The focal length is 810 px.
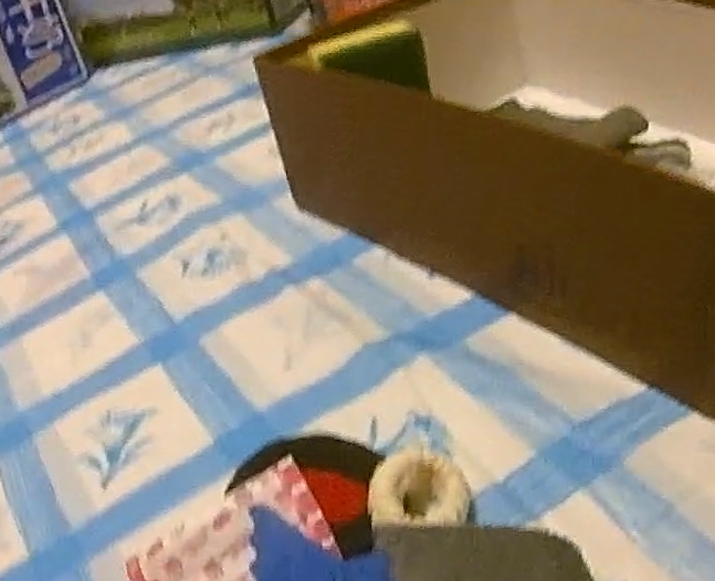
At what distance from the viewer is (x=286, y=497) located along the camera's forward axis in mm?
337

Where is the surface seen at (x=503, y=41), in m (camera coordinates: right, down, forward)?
(0.115, -0.207, 0.651)

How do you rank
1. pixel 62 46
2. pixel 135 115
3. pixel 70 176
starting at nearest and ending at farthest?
1. pixel 70 176
2. pixel 135 115
3. pixel 62 46

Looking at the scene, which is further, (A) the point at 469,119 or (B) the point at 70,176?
(B) the point at 70,176

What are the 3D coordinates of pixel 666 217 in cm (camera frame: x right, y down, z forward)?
(12.2, -3.3, 31.6)

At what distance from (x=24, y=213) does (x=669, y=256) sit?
582 mm

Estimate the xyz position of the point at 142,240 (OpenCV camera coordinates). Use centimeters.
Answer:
(-16.0, -4.2, 60.7)

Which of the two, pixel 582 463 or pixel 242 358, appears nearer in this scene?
pixel 582 463

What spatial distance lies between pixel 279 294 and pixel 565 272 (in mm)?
186

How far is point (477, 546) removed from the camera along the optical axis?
0.270 m

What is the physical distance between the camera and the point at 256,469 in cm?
37.0

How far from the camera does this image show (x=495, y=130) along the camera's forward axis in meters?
0.377

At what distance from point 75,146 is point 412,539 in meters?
0.673

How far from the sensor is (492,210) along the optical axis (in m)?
0.410

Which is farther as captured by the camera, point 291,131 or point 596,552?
point 291,131

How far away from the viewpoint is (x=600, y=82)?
0.619 metres

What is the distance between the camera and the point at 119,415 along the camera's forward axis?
0.443 metres

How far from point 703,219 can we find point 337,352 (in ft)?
0.696

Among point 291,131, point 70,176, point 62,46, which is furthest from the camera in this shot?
point 62,46

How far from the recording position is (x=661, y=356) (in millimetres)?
359

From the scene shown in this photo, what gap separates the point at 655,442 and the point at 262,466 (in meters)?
0.178

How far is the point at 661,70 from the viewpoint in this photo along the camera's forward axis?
1.851 ft

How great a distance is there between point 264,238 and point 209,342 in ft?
0.366
